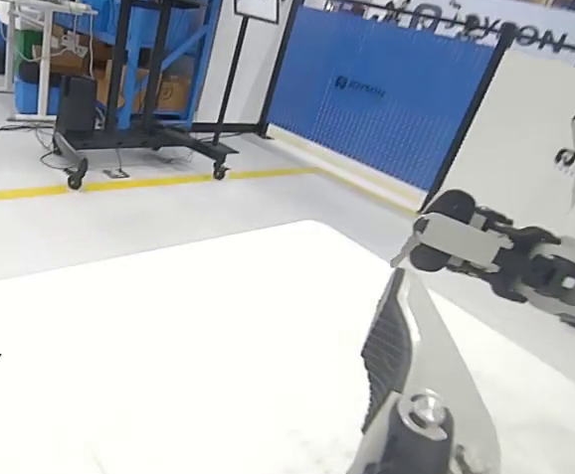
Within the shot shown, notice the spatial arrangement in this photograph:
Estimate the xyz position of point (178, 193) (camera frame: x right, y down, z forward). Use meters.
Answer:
(-0.578, -0.240, 2.534)

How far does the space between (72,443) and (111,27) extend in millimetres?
3120

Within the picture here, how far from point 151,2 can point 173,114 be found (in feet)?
3.335

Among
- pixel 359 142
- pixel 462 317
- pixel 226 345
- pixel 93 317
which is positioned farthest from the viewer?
pixel 359 142

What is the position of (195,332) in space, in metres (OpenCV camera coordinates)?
(-0.089, 0.095, 0.463)

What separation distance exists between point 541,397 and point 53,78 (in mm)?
3256

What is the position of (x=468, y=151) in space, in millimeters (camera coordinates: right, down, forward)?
(1070, -517, 3233)

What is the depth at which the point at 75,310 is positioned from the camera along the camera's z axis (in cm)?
42.2

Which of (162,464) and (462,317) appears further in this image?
(462,317)

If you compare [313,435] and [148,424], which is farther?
[313,435]

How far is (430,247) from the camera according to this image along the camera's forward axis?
341 mm

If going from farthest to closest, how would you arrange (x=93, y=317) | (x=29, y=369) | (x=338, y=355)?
(x=338, y=355), (x=93, y=317), (x=29, y=369)

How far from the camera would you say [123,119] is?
293.6 cm

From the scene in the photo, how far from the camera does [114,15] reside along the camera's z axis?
9.247 ft

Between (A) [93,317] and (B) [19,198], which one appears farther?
(B) [19,198]

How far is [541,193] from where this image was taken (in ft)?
10.036

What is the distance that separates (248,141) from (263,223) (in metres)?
1.424

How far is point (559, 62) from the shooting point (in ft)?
9.401

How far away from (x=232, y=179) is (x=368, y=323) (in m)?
2.446

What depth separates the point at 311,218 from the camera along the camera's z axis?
2814 millimetres

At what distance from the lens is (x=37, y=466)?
10.95 inches

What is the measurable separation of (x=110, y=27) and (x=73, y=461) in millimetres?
3135

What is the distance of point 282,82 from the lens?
390.1 cm
